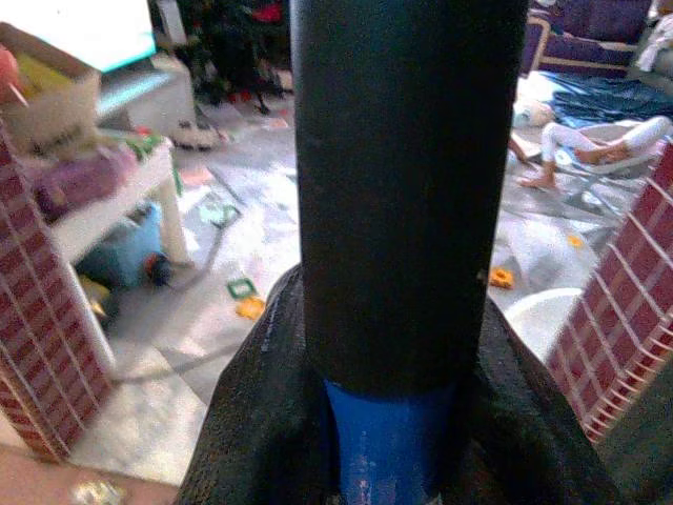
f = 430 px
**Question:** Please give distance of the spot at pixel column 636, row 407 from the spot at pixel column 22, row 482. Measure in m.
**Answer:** about 1.029 m

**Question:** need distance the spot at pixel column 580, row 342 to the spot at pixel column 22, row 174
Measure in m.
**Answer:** about 0.887 m

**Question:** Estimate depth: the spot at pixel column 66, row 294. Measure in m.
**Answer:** about 0.799 m

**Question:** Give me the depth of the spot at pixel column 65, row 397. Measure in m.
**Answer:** about 0.827 m

